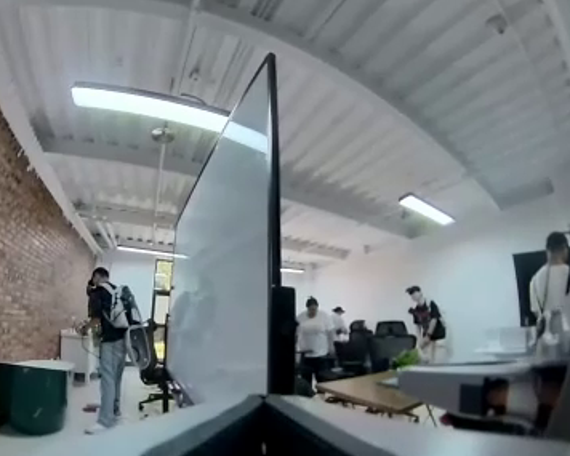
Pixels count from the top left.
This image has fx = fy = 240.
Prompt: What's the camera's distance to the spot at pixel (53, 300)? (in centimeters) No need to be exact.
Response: Approximately 174 cm.

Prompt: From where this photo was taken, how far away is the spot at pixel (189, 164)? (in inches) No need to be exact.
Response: I'd estimate 86 in.

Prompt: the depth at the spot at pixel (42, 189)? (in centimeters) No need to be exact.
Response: Roughly 151 cm from the viewpoint.

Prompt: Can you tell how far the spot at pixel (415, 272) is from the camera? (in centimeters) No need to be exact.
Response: 346 cm from the camera.

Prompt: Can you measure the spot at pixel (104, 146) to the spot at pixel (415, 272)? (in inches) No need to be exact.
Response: Somewhere around 163 in.

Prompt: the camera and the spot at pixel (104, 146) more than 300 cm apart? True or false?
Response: False.

